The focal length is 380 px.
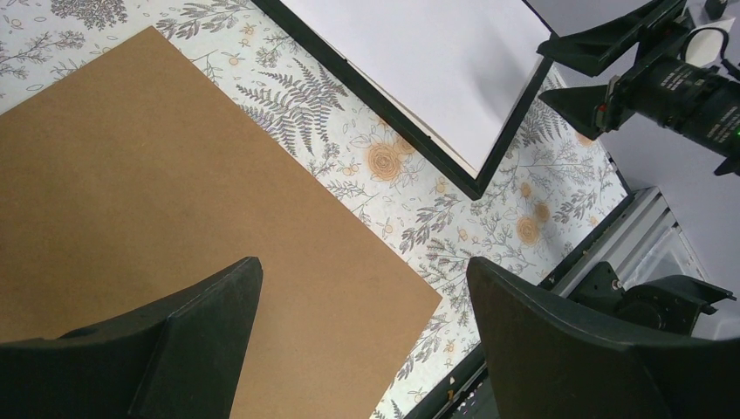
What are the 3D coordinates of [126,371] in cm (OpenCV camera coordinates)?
(-4.4, 2.8, 6.6)

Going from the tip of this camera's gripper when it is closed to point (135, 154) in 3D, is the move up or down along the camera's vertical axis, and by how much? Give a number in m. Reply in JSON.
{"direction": "up", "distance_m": 0.070}

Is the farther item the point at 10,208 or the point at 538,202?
the point at 538,202

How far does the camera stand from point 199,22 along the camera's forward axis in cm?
37.2

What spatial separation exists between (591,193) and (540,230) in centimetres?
13.2

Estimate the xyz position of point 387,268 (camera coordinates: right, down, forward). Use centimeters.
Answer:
(1.6, 5.8, 40.0)

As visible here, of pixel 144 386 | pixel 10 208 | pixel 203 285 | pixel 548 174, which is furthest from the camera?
pixel 548 174

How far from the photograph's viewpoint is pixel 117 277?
30.1 centimetres

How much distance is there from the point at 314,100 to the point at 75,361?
381mm

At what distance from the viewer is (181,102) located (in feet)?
1.15

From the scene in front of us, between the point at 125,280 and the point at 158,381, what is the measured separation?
27.6 centimetres

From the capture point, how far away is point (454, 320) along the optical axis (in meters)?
0.42

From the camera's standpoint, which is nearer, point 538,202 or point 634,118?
point 538,202

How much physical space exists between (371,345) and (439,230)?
0.15 metres

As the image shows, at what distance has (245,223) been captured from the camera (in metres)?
0.35

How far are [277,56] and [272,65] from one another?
13 mm

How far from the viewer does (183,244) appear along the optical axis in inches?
12.81

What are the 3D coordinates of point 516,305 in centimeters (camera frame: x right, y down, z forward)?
(3.9, 2.5, 10.1)

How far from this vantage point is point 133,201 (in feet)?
1.04

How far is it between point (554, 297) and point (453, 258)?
0.34 m

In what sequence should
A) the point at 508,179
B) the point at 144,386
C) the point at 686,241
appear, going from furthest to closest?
the point at 686,241, the point at 508,179, the point at 144,386

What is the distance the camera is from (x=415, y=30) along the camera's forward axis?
1.595 feet

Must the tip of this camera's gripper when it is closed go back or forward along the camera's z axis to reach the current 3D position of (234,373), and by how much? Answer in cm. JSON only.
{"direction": "back", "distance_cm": 3.1}

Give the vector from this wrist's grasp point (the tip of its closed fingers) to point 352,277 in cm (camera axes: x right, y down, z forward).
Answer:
(-1.7, 4.6, 23.3)

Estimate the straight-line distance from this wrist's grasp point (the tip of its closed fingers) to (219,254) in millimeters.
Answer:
231

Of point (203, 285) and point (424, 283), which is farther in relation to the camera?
point (424, 283)

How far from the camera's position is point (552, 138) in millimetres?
554
